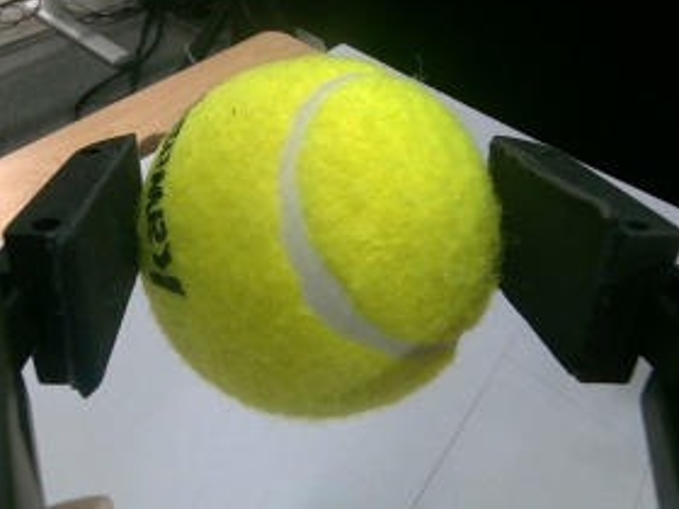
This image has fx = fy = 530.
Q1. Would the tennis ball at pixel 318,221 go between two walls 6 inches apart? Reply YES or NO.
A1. YES

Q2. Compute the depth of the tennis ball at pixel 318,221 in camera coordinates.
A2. 3.2 inches

